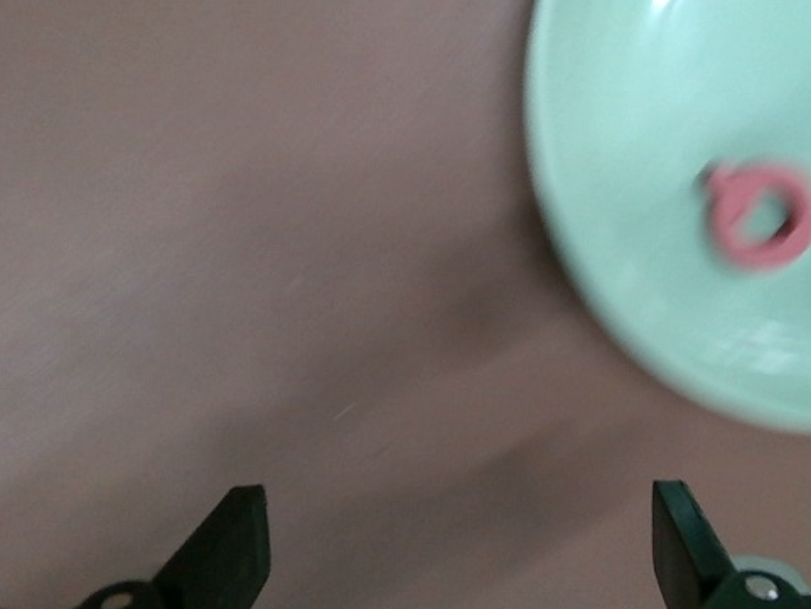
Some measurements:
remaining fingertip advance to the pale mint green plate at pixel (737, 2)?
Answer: Approximately 4.0 centimetres
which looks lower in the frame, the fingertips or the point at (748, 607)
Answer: The point at (748, 607)
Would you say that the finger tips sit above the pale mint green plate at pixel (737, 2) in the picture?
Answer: No
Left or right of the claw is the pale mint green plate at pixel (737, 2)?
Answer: Right
